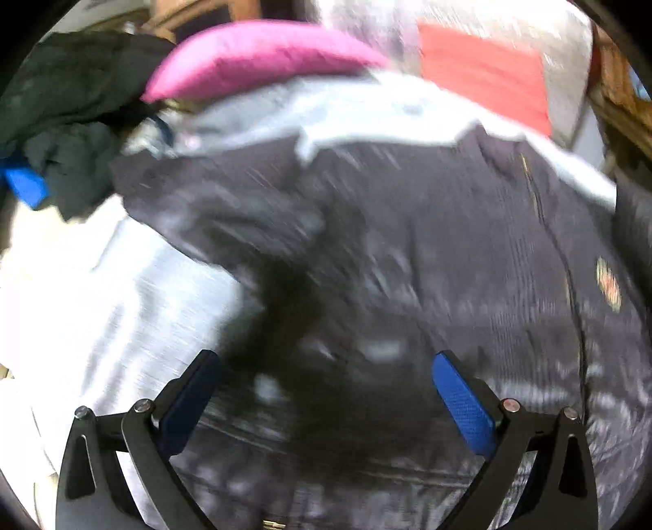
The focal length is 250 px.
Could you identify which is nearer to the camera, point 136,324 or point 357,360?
point 357,360

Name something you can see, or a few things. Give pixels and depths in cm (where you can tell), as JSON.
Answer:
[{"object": "large dark jacket", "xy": [428, 261], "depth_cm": 16.4}, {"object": "pink cushion", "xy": [253, 57]}, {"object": "pale blue-grey sheet", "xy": [135, 294], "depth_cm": 17.3}]

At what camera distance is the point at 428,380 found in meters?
0.117

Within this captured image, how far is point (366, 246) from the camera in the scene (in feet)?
0.565

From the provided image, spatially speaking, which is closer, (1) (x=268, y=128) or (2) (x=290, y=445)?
(2) (x=290, y=445)

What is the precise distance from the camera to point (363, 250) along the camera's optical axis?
17.0cm

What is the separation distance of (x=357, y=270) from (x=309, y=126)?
30.7 cm

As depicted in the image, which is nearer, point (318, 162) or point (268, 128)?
point (318, 162)

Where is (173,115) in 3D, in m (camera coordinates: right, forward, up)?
(-0.320, 0.369, 0.347)

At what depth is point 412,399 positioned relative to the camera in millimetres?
113

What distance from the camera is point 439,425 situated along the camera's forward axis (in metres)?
0.101

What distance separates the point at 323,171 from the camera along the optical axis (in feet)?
0.713

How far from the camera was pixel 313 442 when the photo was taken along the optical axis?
10.3 cm

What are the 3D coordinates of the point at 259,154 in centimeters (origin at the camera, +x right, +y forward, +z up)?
(-6.4, 21.7, 12.3)

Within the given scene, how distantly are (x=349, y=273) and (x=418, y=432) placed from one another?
0.103m

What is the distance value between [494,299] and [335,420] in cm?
12.5

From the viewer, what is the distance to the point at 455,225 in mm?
181

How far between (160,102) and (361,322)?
575 millimetres
